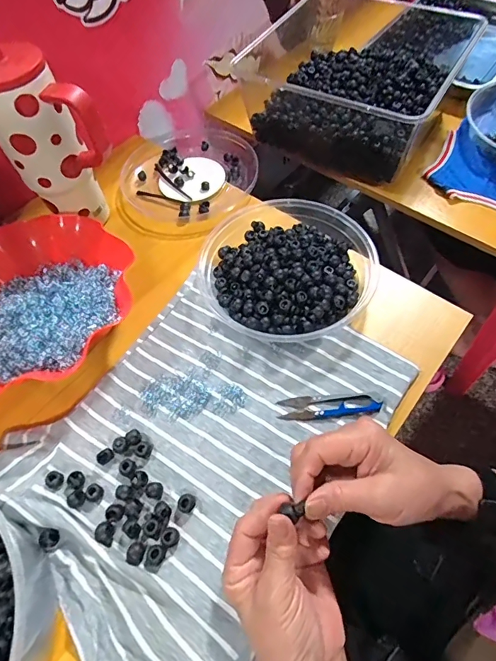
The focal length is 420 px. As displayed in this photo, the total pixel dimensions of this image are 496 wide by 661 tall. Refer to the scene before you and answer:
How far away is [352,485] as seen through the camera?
12.32 inches

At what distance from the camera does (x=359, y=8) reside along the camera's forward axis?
780mm

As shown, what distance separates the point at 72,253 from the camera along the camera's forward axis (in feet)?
1.772

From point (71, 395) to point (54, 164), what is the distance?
261 mm

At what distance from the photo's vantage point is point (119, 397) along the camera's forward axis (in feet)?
1.472

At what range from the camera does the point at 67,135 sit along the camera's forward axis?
0.473m

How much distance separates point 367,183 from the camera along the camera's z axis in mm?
641

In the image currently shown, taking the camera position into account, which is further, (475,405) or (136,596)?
(475,405)

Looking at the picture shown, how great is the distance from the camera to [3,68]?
41.3 centimetres

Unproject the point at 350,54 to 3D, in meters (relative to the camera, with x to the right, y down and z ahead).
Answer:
(0.178, -0.476, 0.681)

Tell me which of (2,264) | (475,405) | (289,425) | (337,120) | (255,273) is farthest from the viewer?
(475,405)

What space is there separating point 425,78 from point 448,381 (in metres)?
0.644

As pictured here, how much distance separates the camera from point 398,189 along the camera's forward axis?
0.639 m

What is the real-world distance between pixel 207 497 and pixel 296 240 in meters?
0.298

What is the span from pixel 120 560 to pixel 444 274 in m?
0.792

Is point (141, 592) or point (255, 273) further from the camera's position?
point (255, 273)

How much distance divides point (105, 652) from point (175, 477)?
132 mm

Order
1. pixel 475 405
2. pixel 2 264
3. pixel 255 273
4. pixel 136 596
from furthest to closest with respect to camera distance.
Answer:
pixel 475 405, pixel 2 264, pixel 255 273, pixel 136 596

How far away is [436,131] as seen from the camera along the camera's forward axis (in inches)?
28.06

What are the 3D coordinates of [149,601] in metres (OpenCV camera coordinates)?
(-0.078, 0.217, 0.357)

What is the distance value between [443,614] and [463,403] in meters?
0.609

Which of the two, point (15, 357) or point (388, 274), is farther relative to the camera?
point (388, 274)

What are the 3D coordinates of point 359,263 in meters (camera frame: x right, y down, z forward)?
(0.136, -0.082, 0.497)
